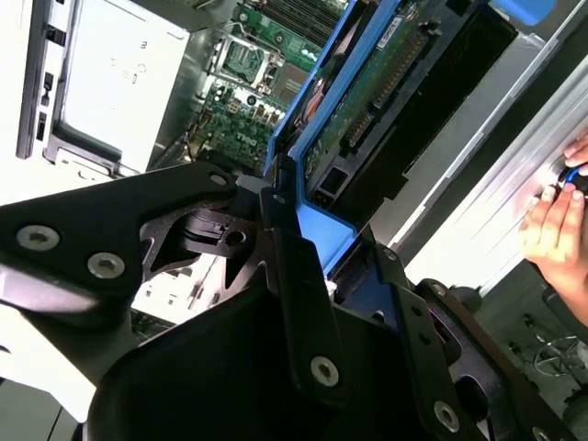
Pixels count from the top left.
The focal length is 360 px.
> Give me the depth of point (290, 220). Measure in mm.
~108 millimetres.
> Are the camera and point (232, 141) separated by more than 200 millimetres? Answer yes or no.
Yes.
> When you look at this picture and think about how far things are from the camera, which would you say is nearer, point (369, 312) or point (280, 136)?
Point (369, 312).
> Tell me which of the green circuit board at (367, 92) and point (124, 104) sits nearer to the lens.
The green circuit board at (367, 92).
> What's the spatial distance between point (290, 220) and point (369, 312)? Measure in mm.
~36 millimetres.
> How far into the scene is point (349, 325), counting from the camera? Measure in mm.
~88 millimetres.
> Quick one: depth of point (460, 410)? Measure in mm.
~74 millimetres.
